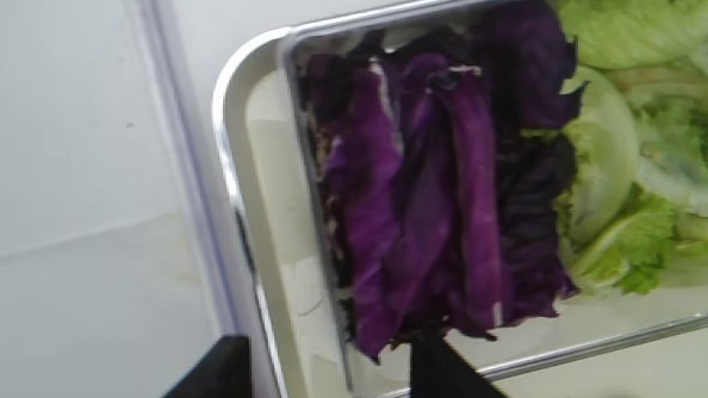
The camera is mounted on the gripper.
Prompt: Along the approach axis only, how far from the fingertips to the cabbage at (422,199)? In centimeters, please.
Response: 10.6 cm

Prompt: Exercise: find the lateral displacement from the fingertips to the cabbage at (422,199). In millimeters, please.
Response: 35 mm right

